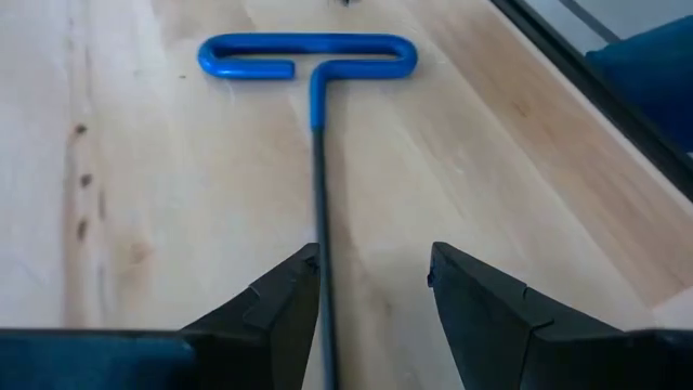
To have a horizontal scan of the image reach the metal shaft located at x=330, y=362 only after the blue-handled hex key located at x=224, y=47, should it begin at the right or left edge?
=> left
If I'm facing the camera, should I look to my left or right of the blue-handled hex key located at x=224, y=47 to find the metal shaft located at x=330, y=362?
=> left
